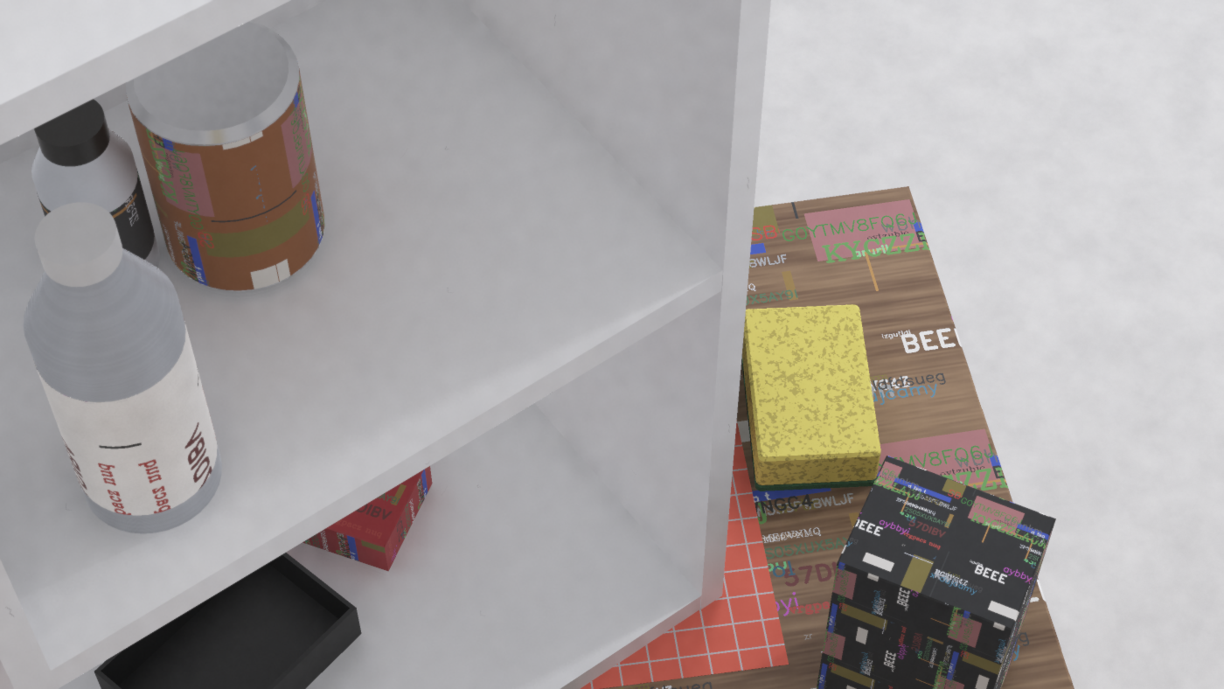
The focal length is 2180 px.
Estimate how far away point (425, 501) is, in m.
1.294
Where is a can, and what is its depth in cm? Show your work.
Pixel: (231, 160)
Edge pixels: (150, 183), (310, 140)
Size in the image = √((310 − 150)² + (183 − 140)²) = 166 px
Actual size ≈ 7.2 cm
Distance from the camera = focal length × actual size / size in the image = 2180 × 7.2 / 166 = 94.6 cm
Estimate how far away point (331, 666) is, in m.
1.230
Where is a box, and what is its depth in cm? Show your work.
Pixel: (931, 586)
Edge pixels: (836, 567), (1021, 625)
Size in the image = √((1021 − 836)² + (625 − 567)²) = 194 px
Actual size ≈ 9.5 cm
Distance from the camera = focal length × actual size / size in the image = 2180 × 9.5 / 194 = 106.8 cm
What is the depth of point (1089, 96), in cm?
270.3
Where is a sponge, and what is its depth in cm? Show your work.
Pixel: (809, 399)
Edge pixels: (800, 307), (820, 488)
Size in the image = √((820 − 800)² + (488 − 307)²) = 182 px
Actual size ≈ 11.7 cm
Distance from the camera = focal length × actual size / size in the image = 2180 × 11.7 / 182 = 140.1 cm
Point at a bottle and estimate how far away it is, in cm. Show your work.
Pixel: (120, 375)
Edge pixels: (46, 392), (190, 341)
Size in the image = √((190 − 46)² + (392 − 341)²) = 153 px
Actual size ≈ 5.9 cm
Distance from the camera = focal length × actual size / size in the image = 2180 × 5.9 / 153 = 84.1 cm
